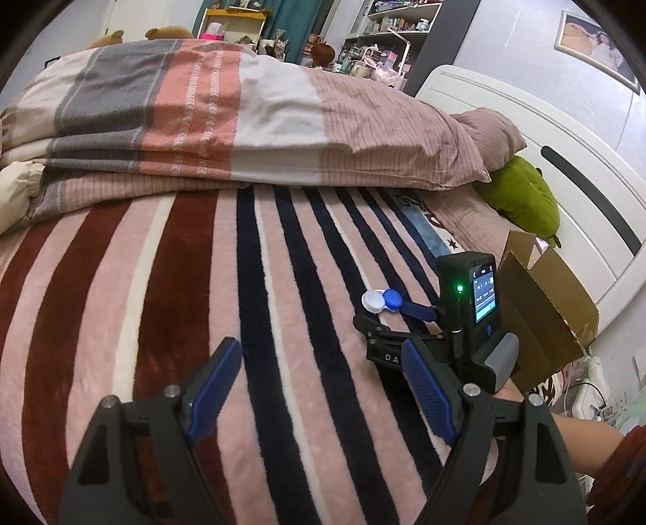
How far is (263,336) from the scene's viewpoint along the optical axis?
237 millimetres

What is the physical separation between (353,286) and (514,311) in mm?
217

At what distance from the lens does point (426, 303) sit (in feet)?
1.157

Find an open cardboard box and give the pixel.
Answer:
[545,315]

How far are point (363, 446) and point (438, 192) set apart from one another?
622 millimetres

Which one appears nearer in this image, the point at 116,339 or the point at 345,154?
the point at 116,339

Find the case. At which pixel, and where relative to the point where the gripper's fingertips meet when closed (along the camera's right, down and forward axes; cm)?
[382, 301], offset (7.8, 0.2, 18.1)

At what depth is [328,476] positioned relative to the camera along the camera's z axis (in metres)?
0.158

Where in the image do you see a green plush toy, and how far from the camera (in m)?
(521,194), 0.534 m

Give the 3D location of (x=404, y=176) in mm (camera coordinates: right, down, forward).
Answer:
(181, -212, 495)

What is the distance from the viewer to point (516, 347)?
180 millimetres

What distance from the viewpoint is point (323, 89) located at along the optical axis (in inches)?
16.54

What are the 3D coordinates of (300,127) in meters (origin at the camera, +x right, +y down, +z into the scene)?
(-0.037, -0.256, 0.383)

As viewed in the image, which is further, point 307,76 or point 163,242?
point 307,76

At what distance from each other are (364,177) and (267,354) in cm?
38.7

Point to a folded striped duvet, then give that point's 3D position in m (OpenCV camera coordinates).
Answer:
(202, 117), at (-0.194, -0.253, 0.312)

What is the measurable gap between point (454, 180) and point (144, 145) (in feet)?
2.091

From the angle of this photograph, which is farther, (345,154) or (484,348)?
(345,154)

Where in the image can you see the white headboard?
(565, 170)

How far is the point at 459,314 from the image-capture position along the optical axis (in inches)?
6.85

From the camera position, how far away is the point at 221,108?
32.7 cm

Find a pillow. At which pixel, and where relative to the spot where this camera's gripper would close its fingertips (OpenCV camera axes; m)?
(494, 136), offset (0.474, -0.408, 0.347)

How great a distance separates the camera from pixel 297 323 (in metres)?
0.262
